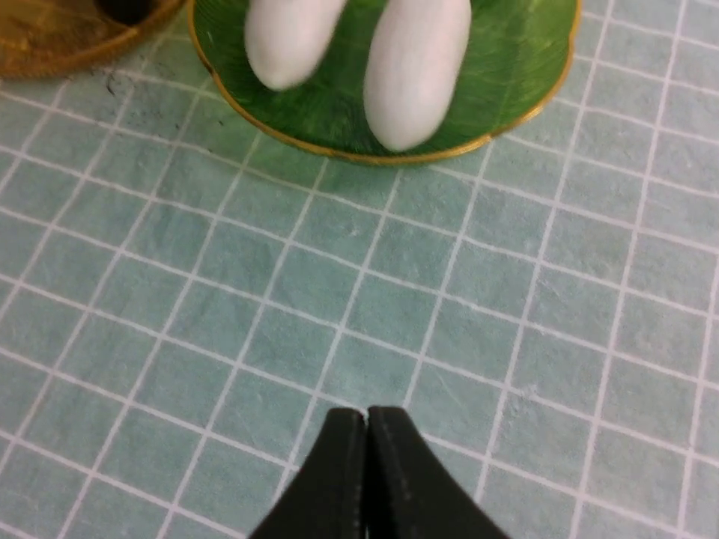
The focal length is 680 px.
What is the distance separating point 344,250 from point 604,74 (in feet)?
0.709

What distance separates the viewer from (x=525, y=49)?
46.4cm

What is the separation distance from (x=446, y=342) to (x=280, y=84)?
19.5 centimetres

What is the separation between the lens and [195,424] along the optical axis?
1.197ft

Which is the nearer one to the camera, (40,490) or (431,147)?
(40,490)

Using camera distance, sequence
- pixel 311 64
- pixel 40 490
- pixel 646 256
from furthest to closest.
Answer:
pixel 311 64 → pixel 646 256 → pixel 40 490

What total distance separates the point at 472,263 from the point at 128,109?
25.0 centimetres

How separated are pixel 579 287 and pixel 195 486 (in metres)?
0.240

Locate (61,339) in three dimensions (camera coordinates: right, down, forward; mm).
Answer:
(-171, 40, 388)

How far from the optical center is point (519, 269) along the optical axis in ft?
1.313

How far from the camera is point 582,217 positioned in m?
0.415

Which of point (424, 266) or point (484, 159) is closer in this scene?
point (424, 266)

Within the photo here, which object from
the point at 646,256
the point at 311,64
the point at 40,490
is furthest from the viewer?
the point at 311,64

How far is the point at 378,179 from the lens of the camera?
16.91 inches

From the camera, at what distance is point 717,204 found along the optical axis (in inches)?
16.42

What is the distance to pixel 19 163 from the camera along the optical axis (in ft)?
1.445

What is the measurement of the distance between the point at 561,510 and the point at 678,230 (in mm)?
182

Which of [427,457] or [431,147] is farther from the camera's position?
[431,147]

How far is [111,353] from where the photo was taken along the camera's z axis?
38.3 centimetres

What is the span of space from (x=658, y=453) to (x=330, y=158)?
0.241 m

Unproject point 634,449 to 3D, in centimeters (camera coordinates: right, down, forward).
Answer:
(14.2, 9.3, 35.4)

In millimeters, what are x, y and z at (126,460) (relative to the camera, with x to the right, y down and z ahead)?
(-123, 102, 357)

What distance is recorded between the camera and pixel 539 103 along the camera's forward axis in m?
0.403
